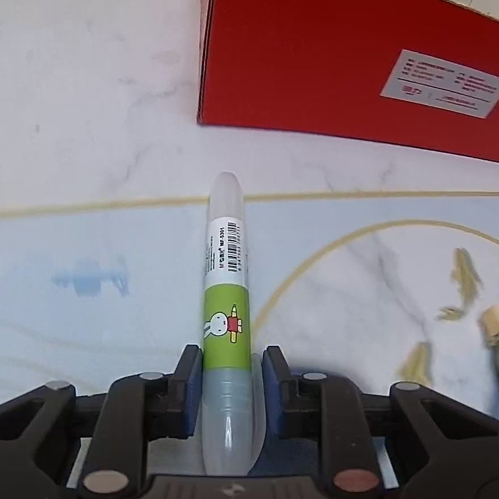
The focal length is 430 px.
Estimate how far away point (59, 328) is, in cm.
17.4
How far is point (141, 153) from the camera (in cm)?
23.1
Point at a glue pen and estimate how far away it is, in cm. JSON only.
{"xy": [228, 356], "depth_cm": 14.9}
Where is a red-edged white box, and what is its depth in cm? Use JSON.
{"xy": [450, 60], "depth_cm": 19.7}
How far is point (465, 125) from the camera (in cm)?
24.2
